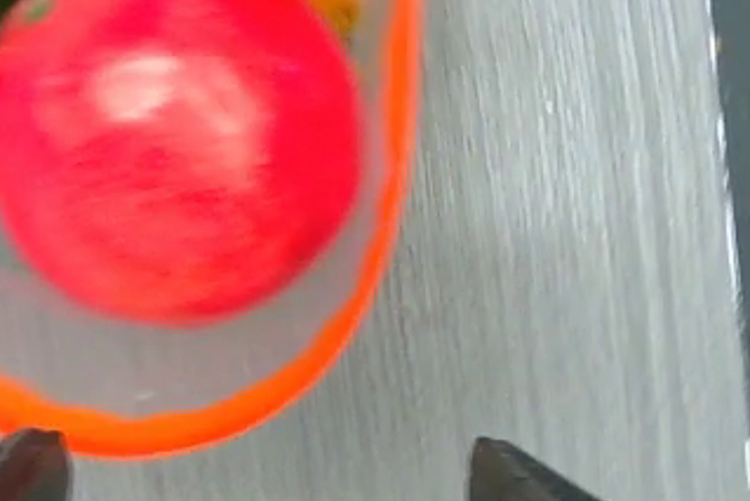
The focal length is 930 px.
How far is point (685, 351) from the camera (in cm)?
33.1
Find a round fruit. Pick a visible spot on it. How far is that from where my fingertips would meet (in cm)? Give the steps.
Where the fingertips would meet: pixel (265, 457), depth ≈ 14.9 cm
Round fruit: pixel (163, 125), depth ≈ 15.5 cm
Forward = object depth - fingertip depth = 15.5 - 14.9 = 0.6 cm
Right of the fingertips ≈ -1.7 cm
Down from the fingertips ≈ -5.5 cm
Total distance = √(forward² + right² + down²) = √(0.6² + (-1.7)² + (-5.5)²) = 5.8 cm
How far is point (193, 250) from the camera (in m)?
0.161
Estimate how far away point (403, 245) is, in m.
0.352
